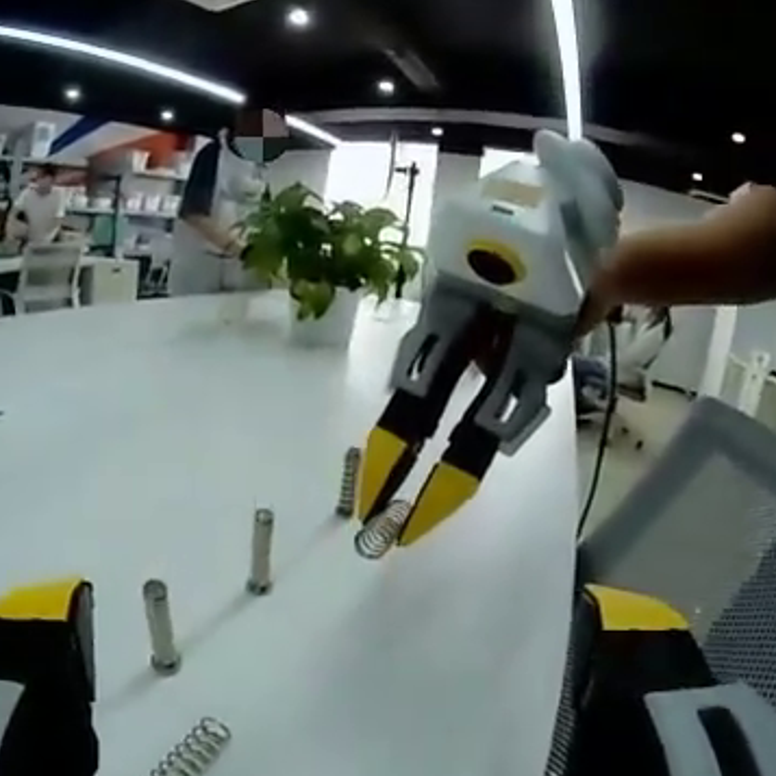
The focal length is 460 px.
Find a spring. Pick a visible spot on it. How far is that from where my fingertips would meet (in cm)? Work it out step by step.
Where the fingertips would meet: at (359, 595), depth ~ 11.6 cm
Spring: at (381, 533), depth ~ 21.0 cm
Ahead = object depth - fingertip depth = 21.0 - 11.6 = 9.4 cm
Right of the fingertips ~ 1.3 cm
Down from the fingertips ~ 1.5 cm
Total distance = sqrt(ahead**2 + right**2 + down**2) = sqrt(9.4**2 + 1.3**2 + 1.5**2) = 9.6 cm
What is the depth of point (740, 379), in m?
3.159
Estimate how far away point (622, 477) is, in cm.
241.2
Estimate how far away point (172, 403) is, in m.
0.544
